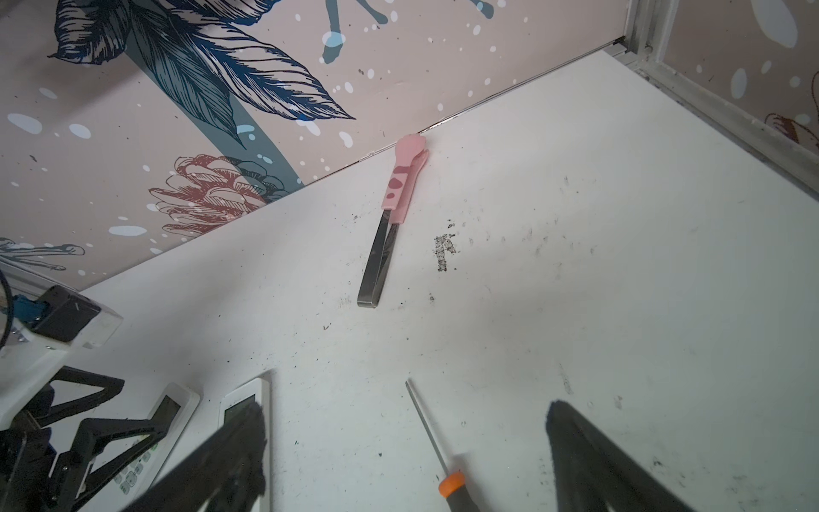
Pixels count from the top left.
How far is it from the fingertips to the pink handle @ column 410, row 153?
About 33.8 centimeters.
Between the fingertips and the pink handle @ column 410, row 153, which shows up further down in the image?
The fingertips.
